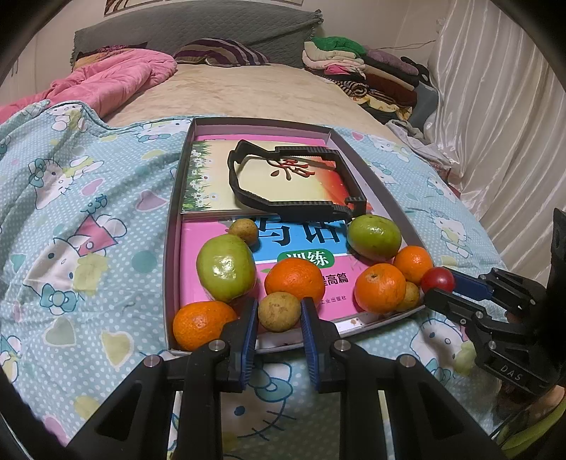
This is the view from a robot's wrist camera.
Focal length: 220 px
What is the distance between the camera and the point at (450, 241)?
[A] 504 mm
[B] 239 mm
B
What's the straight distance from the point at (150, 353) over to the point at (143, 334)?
13 mm.
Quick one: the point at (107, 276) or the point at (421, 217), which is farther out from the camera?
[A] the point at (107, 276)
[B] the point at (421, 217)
B
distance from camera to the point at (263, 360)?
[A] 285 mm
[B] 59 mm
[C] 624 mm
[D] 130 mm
D
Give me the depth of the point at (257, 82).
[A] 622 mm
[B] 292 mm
A
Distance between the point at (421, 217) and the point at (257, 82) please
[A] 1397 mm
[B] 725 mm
B
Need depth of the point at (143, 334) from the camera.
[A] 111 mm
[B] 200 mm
A
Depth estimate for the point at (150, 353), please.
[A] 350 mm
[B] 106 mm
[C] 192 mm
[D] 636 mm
B
